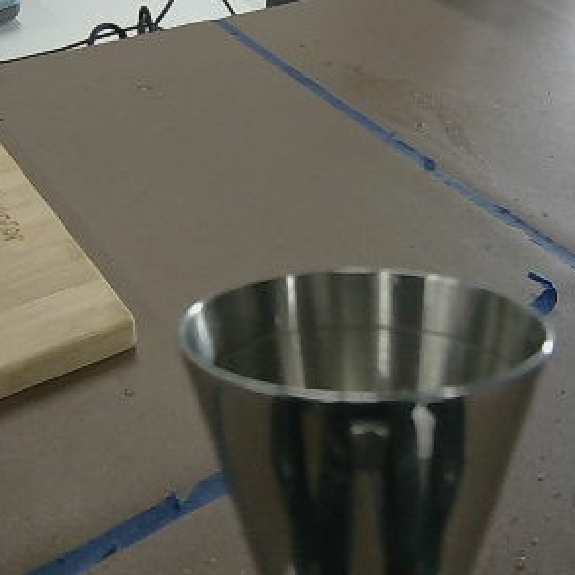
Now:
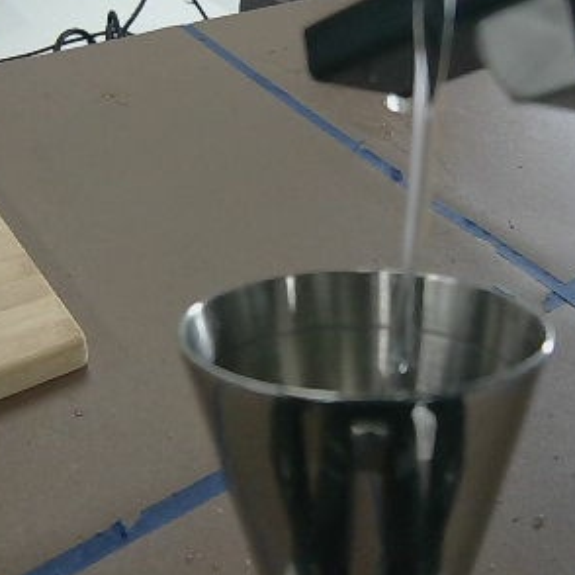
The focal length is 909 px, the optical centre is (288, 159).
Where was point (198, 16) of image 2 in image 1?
[226, 11]
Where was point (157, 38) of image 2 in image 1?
[189, 32]
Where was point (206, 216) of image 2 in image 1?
[244, 204]
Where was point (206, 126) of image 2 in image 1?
[240, 117]
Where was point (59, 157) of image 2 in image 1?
[99, 147]
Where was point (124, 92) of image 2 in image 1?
[159, 85]
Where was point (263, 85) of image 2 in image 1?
[294, 77]
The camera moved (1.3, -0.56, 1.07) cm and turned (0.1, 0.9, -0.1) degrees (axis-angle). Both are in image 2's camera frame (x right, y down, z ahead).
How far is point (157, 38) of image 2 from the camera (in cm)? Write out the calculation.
Match in image 1: (189, 32)
Lens distortion: small
With the camera's turn undone = (189, 32) rotated by (-0.1, -0.9, 0.1) degrees = (175, 33)
Parallax in x = 175 - 157 = 18 px
Pixels from centre = 175 - 288 = -113 px
Depth = (focal length * move right - pixels from centre * move ahead) / parallax = (909 * 1.3 - (-113) * 1.07) / 18 = (1181.7 - (-120.91)) / 18 = 1302.61 / 18 = 72.4 cm
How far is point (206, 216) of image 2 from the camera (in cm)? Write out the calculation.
Match in image 1: (244, 204)
Lens distortion: small
With the camera's turn undone = (244, 204) rotated by (-0.1, -0.9, 0.1) degrees = (230, 206)
Parallax in x = 230 - 206 = 24 px
Pixels from centre = 230 - 288 = -58 px
Depth = (focal length * move right - pixels from centre * move ahead) / parallax = (909 * 1.3 - (-58) * 1.07) / 24 = (1181.7 - (-62.06)) / 24 = 1243.76 / 24 = 51.8 cm
